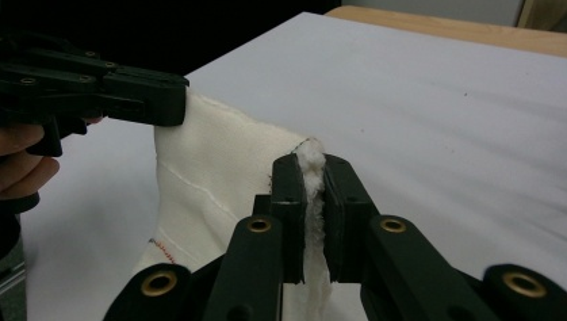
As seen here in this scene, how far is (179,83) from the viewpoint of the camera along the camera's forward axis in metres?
0.160

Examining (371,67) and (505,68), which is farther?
(371,67)

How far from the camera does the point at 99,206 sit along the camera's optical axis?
0.283m

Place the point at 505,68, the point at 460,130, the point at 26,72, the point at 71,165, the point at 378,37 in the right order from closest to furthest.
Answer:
the point at 26,72, the point at 460,130, the point at 505,68, the point at 71,165, the point at 378,37

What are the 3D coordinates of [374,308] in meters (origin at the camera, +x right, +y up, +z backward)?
(0.022, -0.035, -0.070)

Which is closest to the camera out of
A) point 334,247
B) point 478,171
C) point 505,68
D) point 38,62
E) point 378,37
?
point 334,247

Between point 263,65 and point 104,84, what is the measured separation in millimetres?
296

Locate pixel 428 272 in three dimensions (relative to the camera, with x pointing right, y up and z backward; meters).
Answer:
(0.027, -0.021, -0.055)

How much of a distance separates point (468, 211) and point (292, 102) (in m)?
0.209

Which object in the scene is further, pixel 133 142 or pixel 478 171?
pixel 133 142

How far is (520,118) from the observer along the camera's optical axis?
0.809 feet

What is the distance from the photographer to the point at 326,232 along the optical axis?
0.091 metres

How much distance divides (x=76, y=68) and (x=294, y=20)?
427mm

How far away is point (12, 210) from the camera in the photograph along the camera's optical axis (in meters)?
0.184

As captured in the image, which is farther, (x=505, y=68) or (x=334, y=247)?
(x=505, y=68)

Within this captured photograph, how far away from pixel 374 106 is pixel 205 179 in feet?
0.685

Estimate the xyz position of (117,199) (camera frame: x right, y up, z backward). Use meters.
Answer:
(-0.162, -0.038, -0.284)

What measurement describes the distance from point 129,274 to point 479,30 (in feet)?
1.623

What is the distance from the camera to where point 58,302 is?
0.712 ft

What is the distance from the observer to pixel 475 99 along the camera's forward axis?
10.85 inches

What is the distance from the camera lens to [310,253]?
0.302 ft

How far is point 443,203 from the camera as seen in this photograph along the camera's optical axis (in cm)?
20.7

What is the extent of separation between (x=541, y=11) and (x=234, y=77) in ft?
4.764
